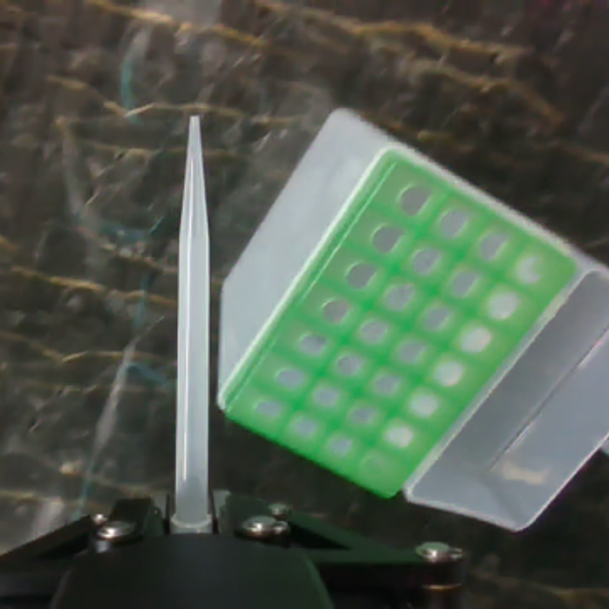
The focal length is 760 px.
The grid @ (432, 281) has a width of 8.5 centimeters.
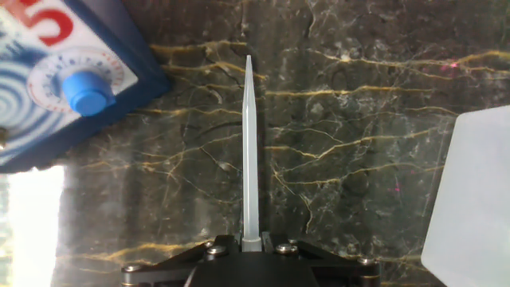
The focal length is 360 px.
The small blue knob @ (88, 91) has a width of 2.2 centimeters.
